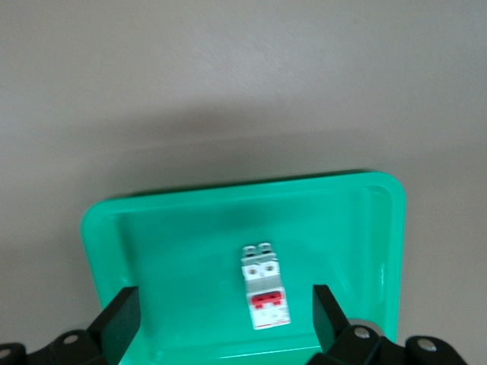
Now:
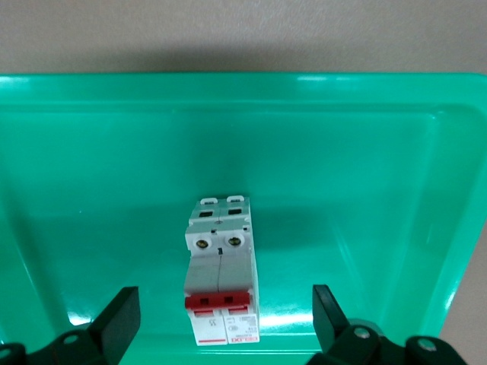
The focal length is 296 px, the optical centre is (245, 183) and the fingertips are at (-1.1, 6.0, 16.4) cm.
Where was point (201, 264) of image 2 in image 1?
[253, 282]
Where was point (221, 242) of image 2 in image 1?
[263, 269]
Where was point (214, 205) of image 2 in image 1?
[253, 250]
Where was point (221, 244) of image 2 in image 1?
[263, 270]
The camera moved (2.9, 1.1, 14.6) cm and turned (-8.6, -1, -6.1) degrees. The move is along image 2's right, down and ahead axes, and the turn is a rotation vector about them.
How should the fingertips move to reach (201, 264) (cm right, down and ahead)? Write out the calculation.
Match in image 1: (253, 282)
Lens distortion: small
Corrected for the turn = (253, 282) rotated by (8.6, 1, 6.1) degrees = (250, 235)
Shift in x = 250 - 201 = 49 px
Pixels from centre = 250 - 245 = 5 px
Depth = (focal length * move right - pixels from centre * move ahead) / shift = (296 * 2.9 - 5 * 14.6) / 49 = (858.4 - 73) / 49 = 785.4 / 49 = 16.0 cm
Right of the camera = (x - centre x) * depth / focal length = (201 - 245) * 16.0 / 296 = -2.4 cm
Down from the camera = (y - centre y) * depth / focal length = (264 - 183) * 16.0 / 296 = 4.4 cm
From the fingertips = (right, down, depth) - fingertips = (-2.4, 4.4, 16.0) - (-1.1, 6.0, 16.4) = (-1.3, -1.6, -0.4) cm
Between the fingers? maybe
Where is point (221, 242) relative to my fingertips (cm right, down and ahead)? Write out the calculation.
Match in image 1: (263, 269)
Lens distortion: small
Corrected for the turn = (263, 269) rotated by (8.6, 1, 6.1) degrees = (261, 224)
Shift in x = 261 - 221 = 40 px
Pixels from centre = 261 - 245 = 16 px
Depth = (focal length * move right - pixels from centre * move ahead) / shift = (296 * 2.9 - 16 * 14.6) / 40 = (858.4 - 233.6) / 40 = 624.8 / 40 = 15.6 cm
Right of the camera = (x - centre x) * depth / focal length = (221 - 245) * 15.6 / 296 = -1.3 cm
Down from the camera = (y - centre y) * depth / focal length = (242 - 183) * 15.6 / 296 = 3.1 cm
From the fingertips = (right, down, depth) - fingertips = (-1.3, 3.1, 15.6) - (-1.1, 6.0, 16.4) = (-0.2, -2.9, -0.8) cm
Between the fingers? no
